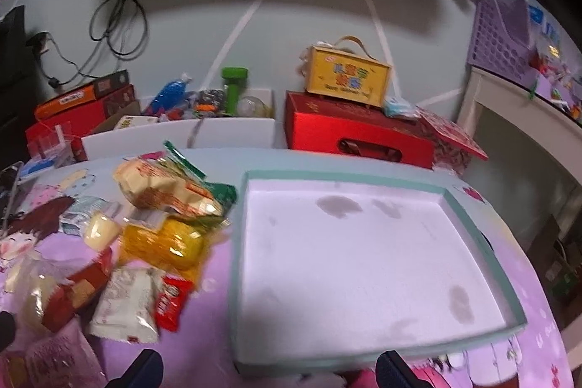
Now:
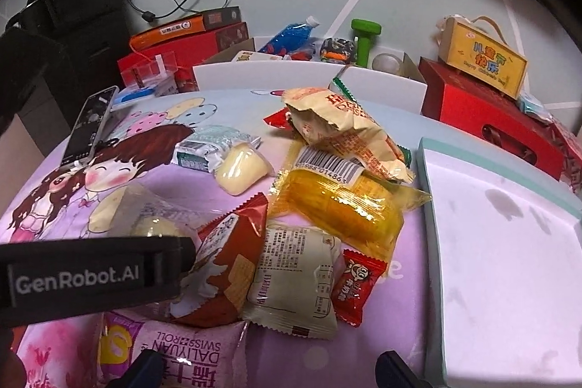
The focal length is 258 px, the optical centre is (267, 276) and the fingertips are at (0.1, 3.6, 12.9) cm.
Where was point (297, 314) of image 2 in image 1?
[128, 327]
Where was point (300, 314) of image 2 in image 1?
[129, 327]
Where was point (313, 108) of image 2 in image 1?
[126, 178]
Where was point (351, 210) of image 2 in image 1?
[160, 248]
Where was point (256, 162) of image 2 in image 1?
[109, 224]
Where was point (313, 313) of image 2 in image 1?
[137, 325]
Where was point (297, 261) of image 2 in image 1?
[128, 291]
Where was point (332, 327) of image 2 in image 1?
[152, 333]
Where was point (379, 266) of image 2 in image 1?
[188, 285]
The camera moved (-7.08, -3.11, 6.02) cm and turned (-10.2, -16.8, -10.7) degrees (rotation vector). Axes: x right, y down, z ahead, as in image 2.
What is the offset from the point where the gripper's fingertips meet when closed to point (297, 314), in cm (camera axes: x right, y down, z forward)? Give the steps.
Match in image 1: (128, 327)
Lens distortion: too large to triangulate
Estimated depth: about 14.2 cm
Right of the camera = (x - centre x) * depth / focal length = (297 - 267) * 14.2 / 258 = 1.7 cm
Down from the camera = (y - centre y) * depth / focal length = (314 - 276) * 14.2 / 258 = 2.1 cm
From the fingertips = (right, down, depth) - fingertips = (1.7, 2.1, 14.2) - (0.1, 3.6, 12.9) = (1.6, -1.5, 1.3) cm
If I closed now, would that point be between the fingertips? no
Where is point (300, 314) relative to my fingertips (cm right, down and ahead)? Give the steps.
Match in image 1: (129, 327)
Lens distortion: too large to triangulate
Estimated depth: about 14.2 cm
Right of the camera = (x - centre x) * depth / focal length = (300 - 267) * 14.2 / 258 = 1.8 cm
Down from the camera = (y - centre y) * depth / focal length = (314 - 276) * 14.2 / 258 = 2.1 cm
From the fingertips = (right, down, depth) - fingertips = (1.8, 2.1, 14.2) - (0.1, 3.6, 12.9) = (1.7, -1.5, 1.3) cm
If I closed now, would that point be between the fingertips? no
